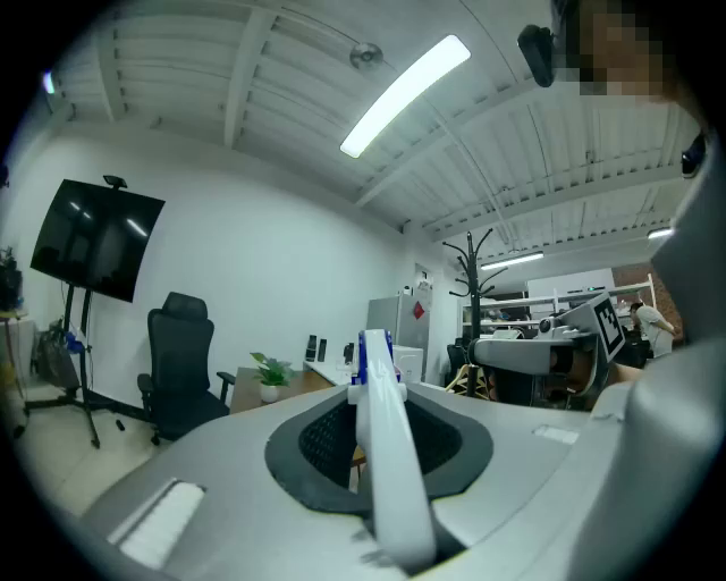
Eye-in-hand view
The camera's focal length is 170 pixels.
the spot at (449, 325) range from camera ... 3.16 metres
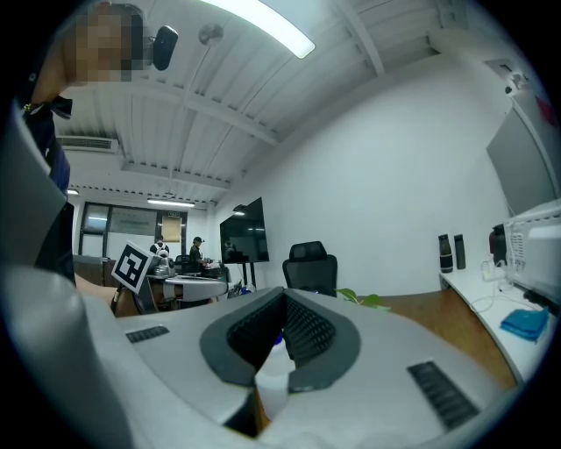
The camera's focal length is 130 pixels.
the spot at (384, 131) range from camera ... 0.83 metres
